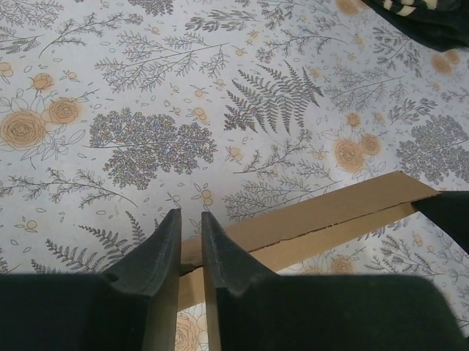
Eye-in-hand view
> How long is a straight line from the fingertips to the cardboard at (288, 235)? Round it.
About 7cm.
